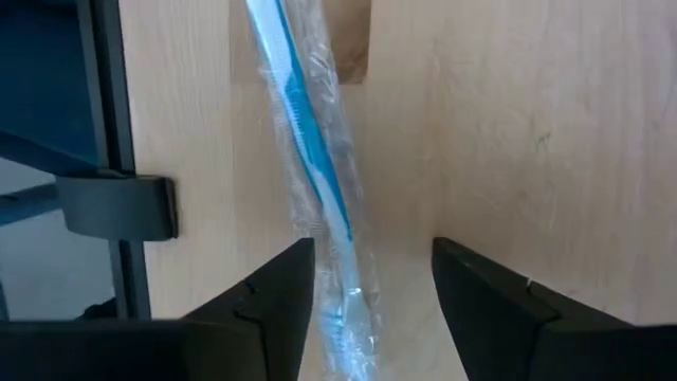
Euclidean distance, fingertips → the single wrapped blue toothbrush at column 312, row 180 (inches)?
1.2
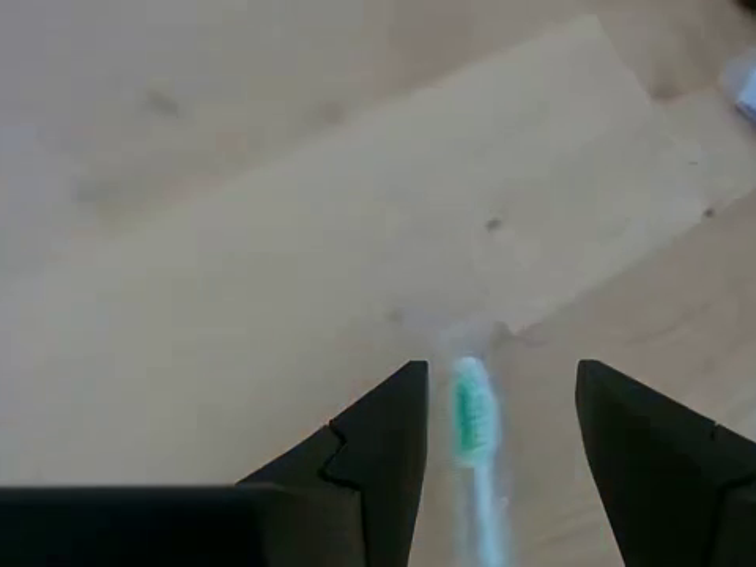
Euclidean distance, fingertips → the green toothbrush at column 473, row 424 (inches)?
2.1
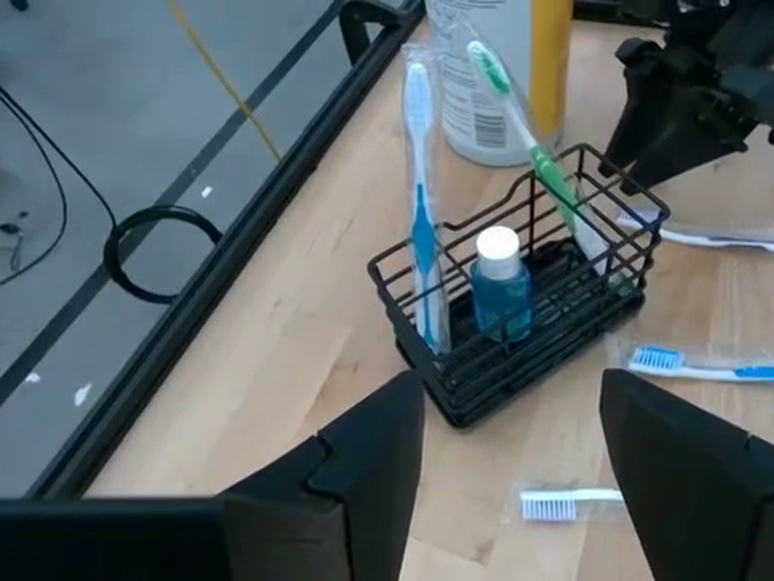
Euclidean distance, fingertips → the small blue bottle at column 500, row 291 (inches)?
7.1
